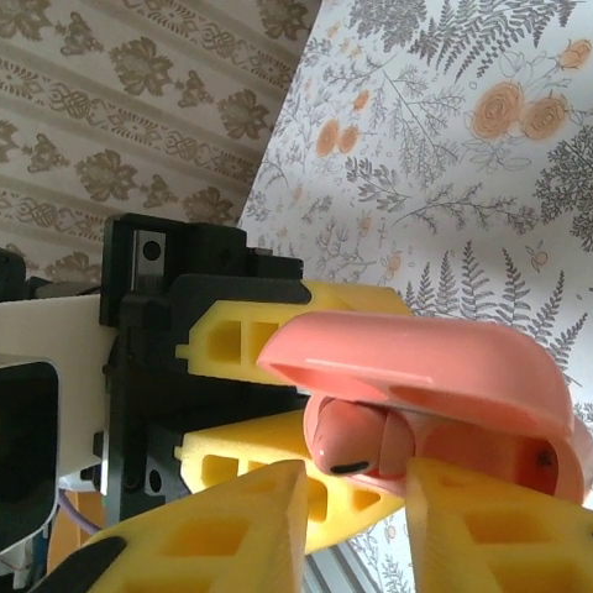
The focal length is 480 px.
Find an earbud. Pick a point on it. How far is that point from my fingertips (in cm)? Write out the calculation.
Where the fingertips would meet: at (356, 479), depth ~ 9.3 cm
Earbud: at (356, 439), depth ~ 9.5 cm
Forward = object depth - fingertip depth = 9.5 - 9.3 = 0.2 cm
Right of the fingertips ~ 0.0 cm
Down from the fingertips ~ -0.7 cm
Distance = sqrt(forward**2 + right**2 + down**2) = sqrt(0.2**2 + 0.0**2 + (-0.7)**2) = 0.7 cm
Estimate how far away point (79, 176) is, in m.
0.598
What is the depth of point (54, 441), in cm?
11.3
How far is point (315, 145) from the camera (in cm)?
52.0
